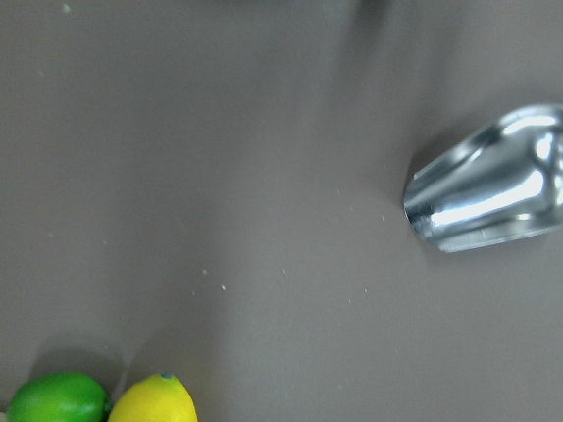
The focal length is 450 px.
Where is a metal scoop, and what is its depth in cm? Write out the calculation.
Location: (510, 181)
Edges: (481, 130), (534, 235)
Size in pixels = sqrt((534 - 481)^2 + (235 - 130)^2) = 118 px
True size: about 9.3 cm
Distance = focal length * true size / size in pixels = 450 * 9.3 / 118 = 35.5 cm
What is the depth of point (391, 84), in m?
0.363
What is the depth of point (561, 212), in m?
0.354
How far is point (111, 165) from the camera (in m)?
0.354
